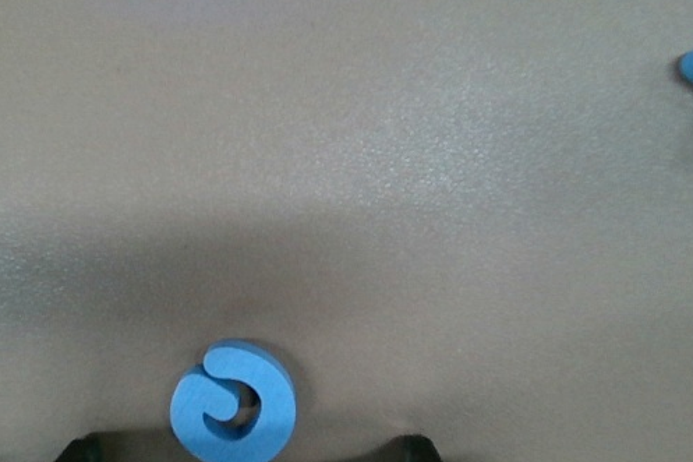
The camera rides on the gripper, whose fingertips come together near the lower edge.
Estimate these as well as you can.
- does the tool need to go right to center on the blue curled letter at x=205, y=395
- No
